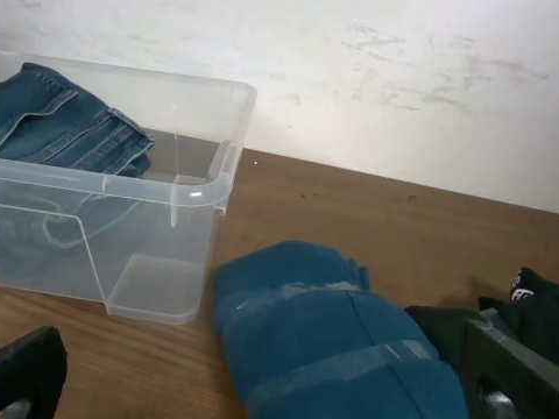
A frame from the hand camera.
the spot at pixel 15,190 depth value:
22.1 cm
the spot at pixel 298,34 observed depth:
53.7 cm
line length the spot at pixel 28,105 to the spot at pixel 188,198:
25.6 cm
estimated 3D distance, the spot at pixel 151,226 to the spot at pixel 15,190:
8.7 cm
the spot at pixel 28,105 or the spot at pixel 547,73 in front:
the spot at pixel 28,105
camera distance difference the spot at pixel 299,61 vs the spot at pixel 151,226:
31.6 cm
